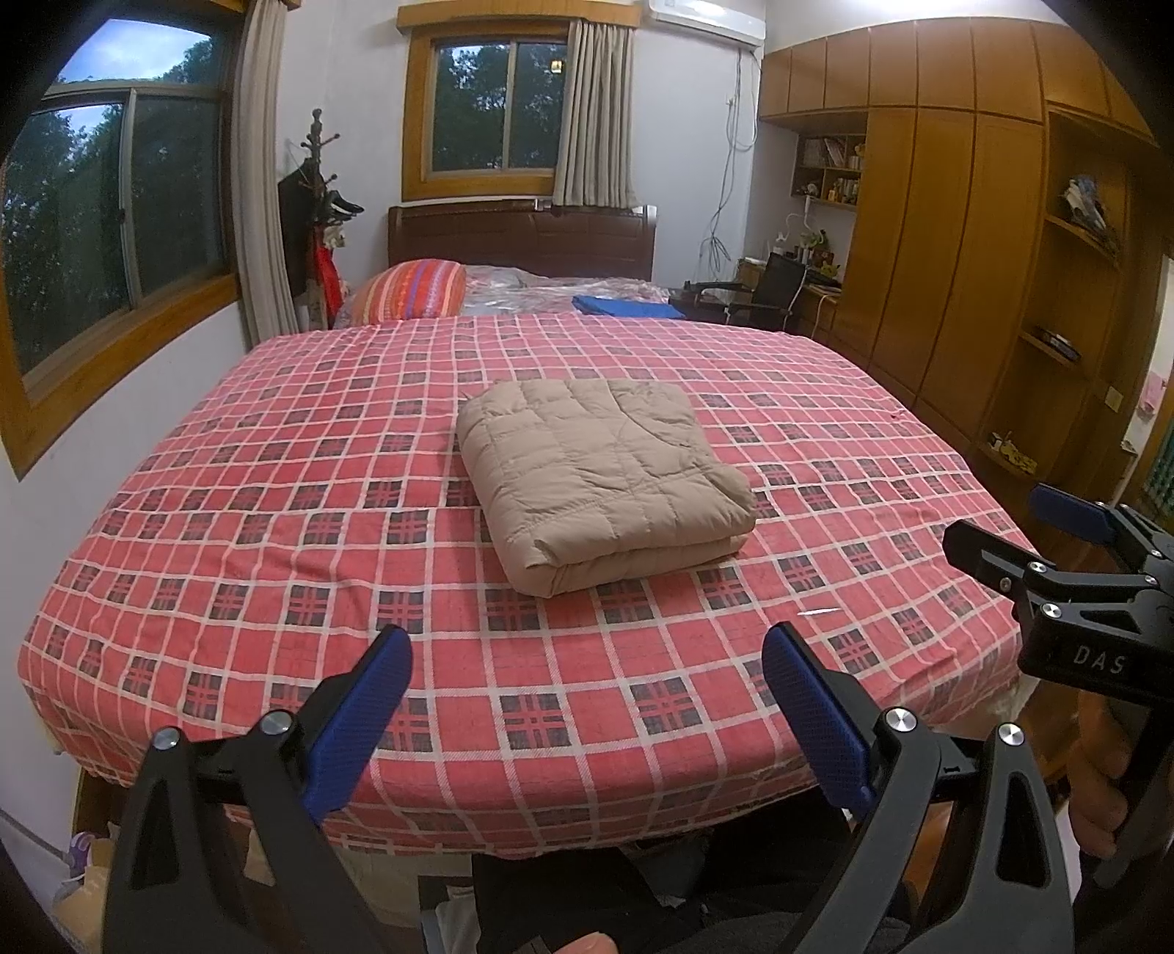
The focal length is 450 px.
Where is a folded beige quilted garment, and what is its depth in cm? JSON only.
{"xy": [599, 478], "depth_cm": 25.4}
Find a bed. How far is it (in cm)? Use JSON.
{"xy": [221, 558], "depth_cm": 24.1}
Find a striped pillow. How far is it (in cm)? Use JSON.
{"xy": [412, 290], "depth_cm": 126.1}
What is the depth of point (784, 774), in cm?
17.7
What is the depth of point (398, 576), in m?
0.247
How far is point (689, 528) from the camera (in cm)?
23.5
